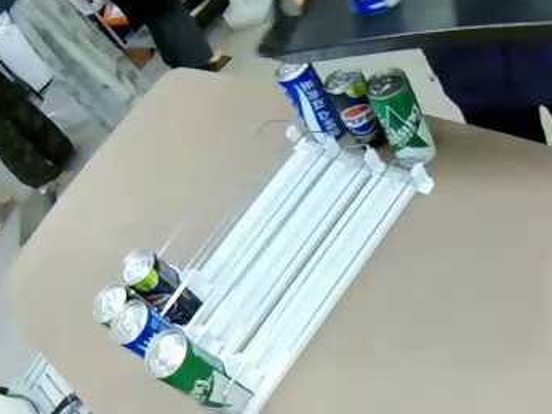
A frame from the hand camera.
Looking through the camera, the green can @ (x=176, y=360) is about 54.5 cm away.
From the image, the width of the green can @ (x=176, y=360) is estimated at 4.7 cm.
